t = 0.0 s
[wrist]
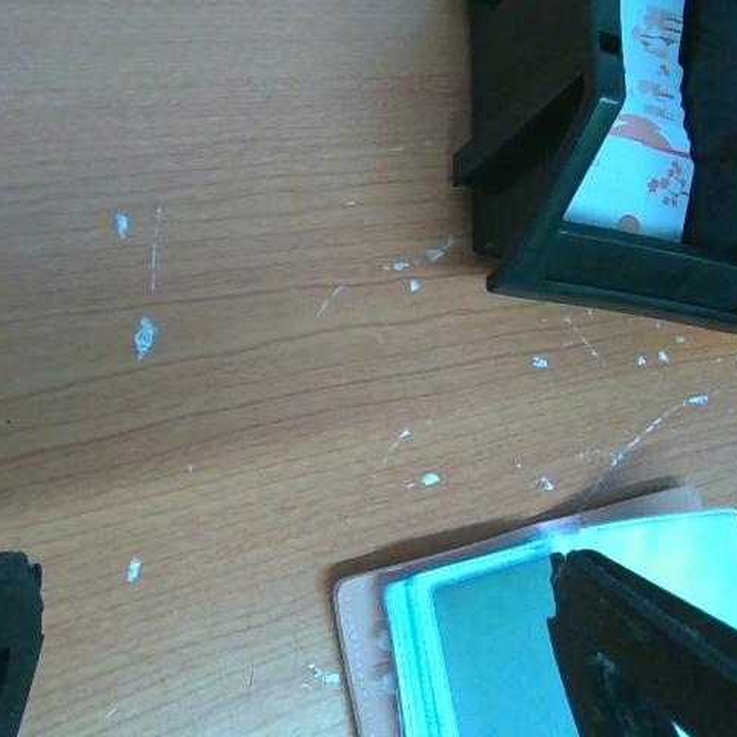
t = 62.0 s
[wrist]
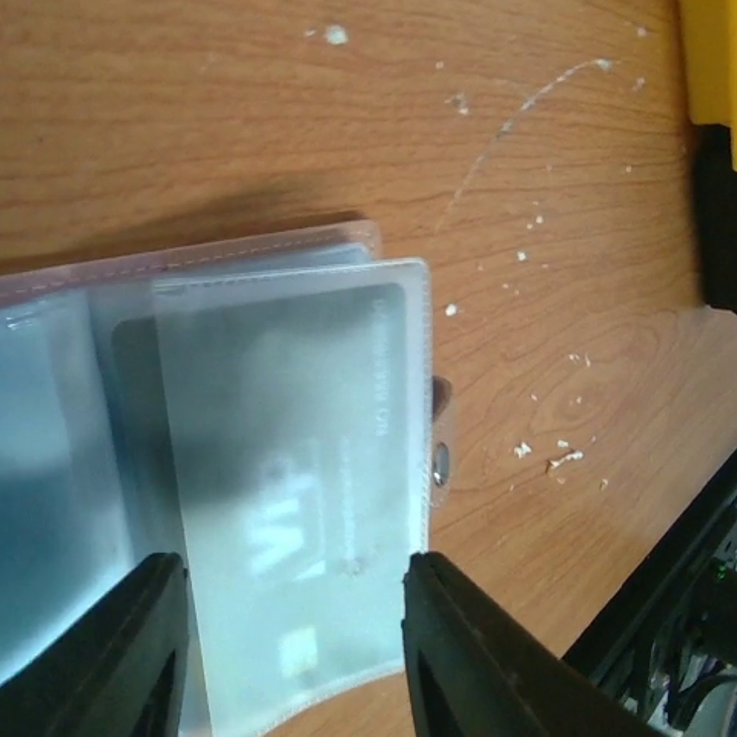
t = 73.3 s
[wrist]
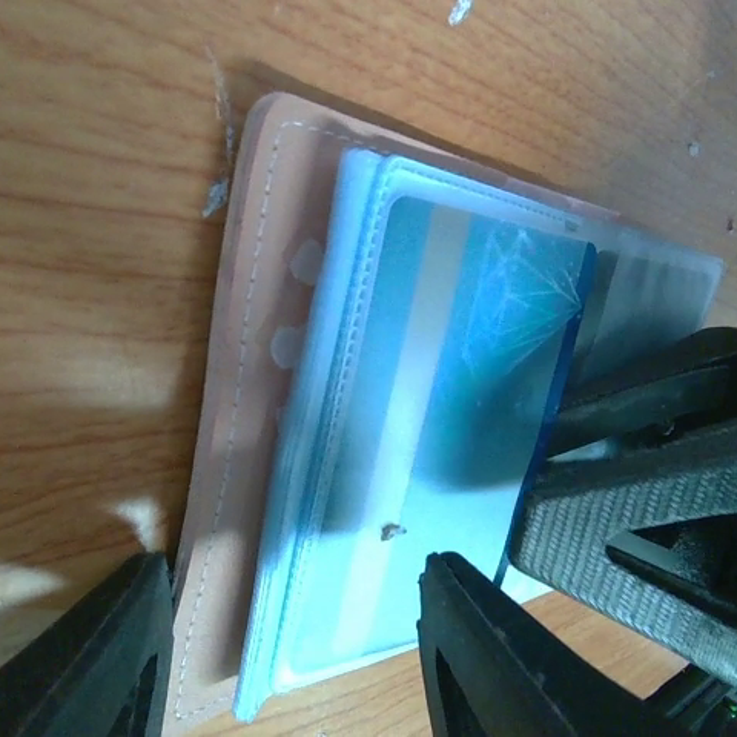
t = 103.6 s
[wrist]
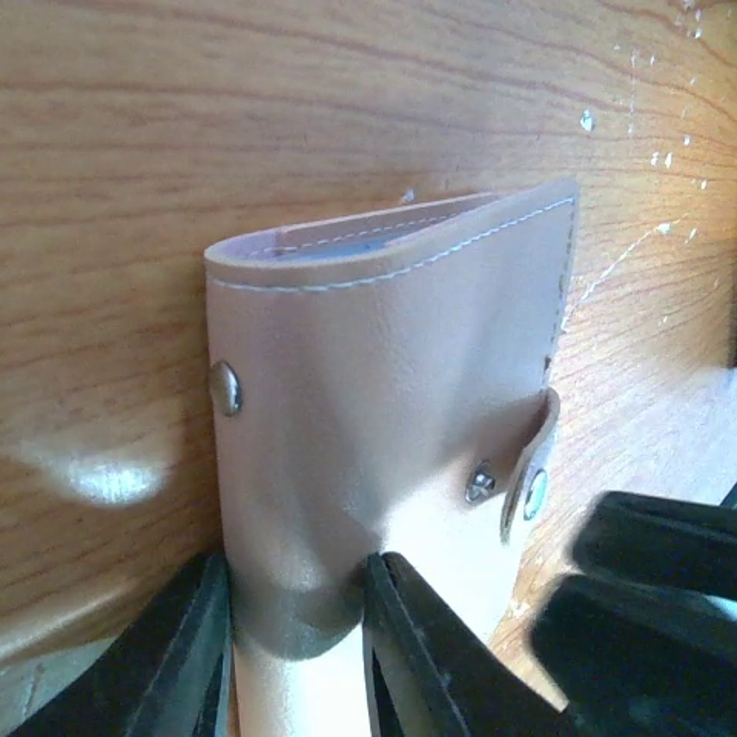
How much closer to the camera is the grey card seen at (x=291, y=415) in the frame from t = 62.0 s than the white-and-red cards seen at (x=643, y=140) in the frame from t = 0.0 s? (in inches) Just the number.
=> 5.3
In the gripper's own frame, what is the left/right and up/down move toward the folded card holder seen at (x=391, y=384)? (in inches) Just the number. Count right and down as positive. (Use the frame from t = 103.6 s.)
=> [0.5, -1.4]
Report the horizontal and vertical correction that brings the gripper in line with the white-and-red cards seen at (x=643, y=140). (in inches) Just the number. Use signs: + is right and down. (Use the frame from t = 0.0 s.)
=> [5.7, -2.2]
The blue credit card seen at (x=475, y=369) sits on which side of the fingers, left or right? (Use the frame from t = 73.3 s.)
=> right
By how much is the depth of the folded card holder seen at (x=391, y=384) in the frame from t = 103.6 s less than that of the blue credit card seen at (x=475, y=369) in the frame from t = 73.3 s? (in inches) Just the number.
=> 1.2
